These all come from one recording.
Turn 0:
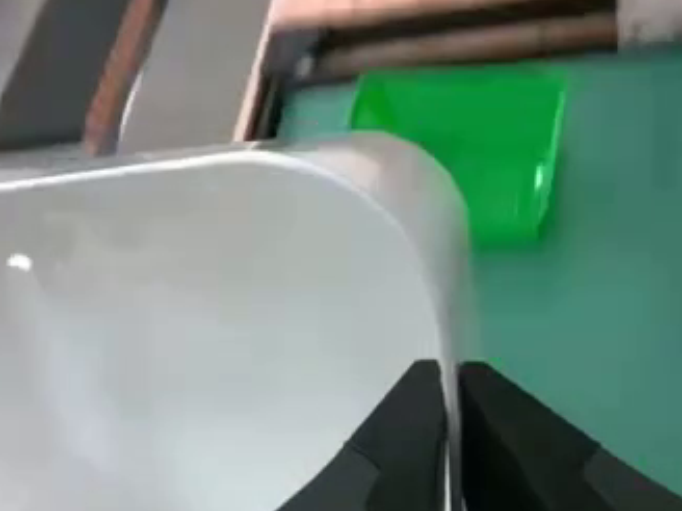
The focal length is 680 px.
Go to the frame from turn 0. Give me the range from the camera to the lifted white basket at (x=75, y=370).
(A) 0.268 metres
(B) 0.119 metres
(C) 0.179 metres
(C)
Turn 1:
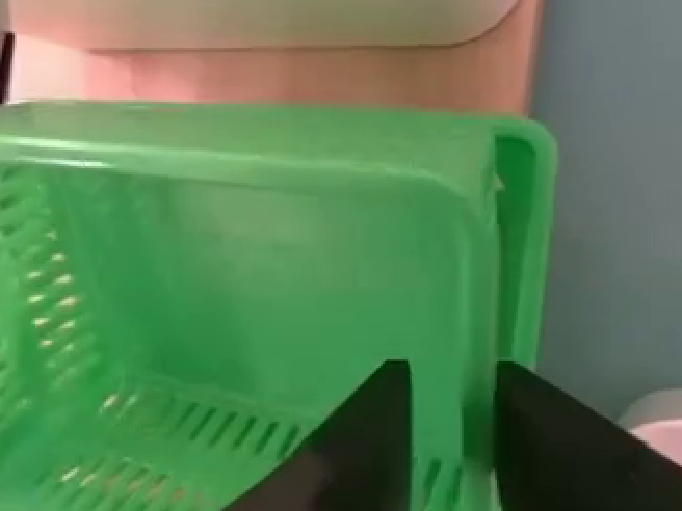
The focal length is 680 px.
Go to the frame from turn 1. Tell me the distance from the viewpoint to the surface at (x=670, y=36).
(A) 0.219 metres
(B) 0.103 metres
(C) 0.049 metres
(A)
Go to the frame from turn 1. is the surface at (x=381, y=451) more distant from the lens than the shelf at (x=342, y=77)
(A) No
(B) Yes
(A)
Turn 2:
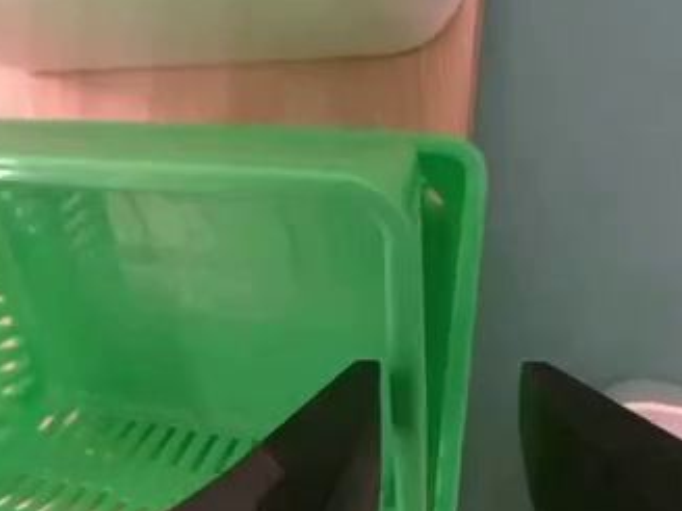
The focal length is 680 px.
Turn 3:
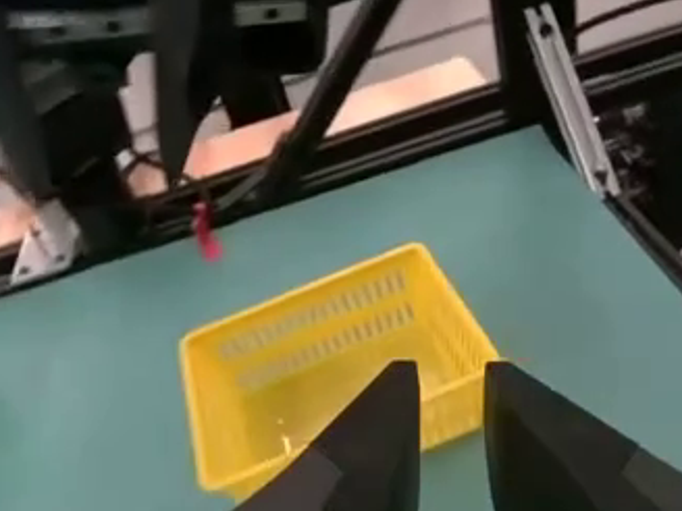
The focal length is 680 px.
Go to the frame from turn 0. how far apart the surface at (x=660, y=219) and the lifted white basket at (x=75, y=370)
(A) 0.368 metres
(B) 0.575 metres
(A)
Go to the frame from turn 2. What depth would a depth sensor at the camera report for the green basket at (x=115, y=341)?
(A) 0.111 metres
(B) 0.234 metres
(B)
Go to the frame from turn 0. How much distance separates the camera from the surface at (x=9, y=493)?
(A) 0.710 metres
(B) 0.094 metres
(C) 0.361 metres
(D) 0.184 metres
(D)
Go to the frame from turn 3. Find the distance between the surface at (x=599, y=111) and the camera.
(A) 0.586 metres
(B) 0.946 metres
(A)
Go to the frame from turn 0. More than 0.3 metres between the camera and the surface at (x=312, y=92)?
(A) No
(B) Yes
(B)
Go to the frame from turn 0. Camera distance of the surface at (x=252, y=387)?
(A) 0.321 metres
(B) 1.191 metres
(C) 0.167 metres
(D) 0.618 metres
(C)
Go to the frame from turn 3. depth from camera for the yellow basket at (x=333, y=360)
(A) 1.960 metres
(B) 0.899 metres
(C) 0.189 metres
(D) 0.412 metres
(D)
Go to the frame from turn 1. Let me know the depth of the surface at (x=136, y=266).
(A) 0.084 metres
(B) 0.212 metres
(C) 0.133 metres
(B)
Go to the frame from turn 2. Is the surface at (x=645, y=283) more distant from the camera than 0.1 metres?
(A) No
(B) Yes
(B)
